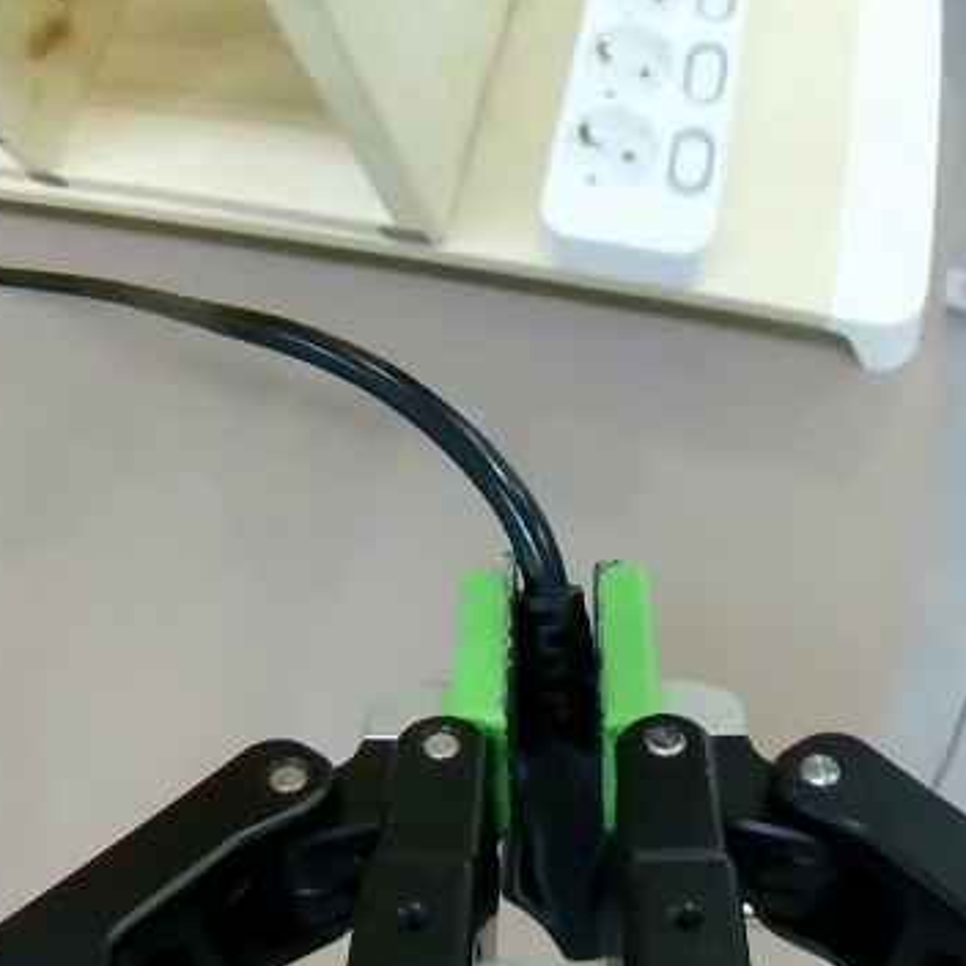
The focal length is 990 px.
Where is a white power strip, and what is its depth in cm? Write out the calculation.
Position in the image: (643, 135)
Endpoints: (575, 58), (738, 85)
Span in the image = √((738 − 575)² + (85 − 58)²) = 165 px
Real span ≈ 6.8 cm
Depth = focal length × real span / span in the image = 990 × 6.8 / 165 = 40.8 cm
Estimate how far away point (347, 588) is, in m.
0.440
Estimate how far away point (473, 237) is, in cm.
42.4
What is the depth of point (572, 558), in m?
0.432
